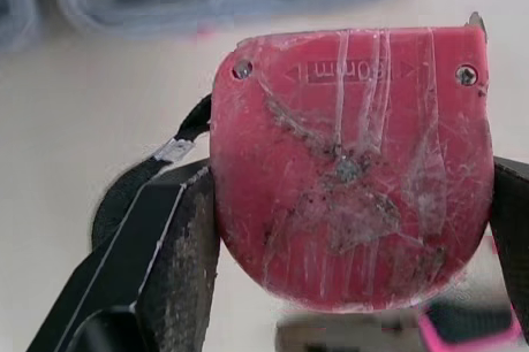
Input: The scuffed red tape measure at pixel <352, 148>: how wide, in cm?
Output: 5.5
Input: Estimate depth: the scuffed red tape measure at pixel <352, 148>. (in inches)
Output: 3.4
